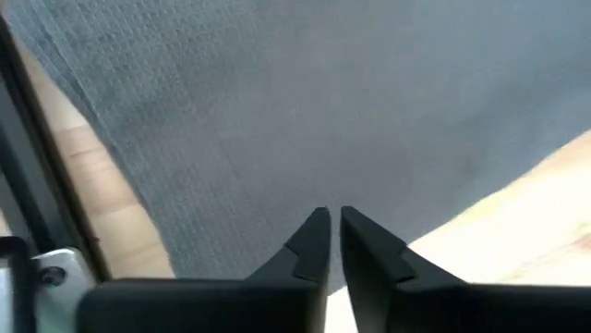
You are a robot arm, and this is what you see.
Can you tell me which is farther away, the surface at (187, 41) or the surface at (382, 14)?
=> surface at (382, 14)
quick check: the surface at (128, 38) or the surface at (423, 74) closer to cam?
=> surface at (128, 38)
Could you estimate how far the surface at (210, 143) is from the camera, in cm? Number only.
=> 16.0
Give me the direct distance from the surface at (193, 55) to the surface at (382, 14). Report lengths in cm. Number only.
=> 11.4
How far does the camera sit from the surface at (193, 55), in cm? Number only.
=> 15.4
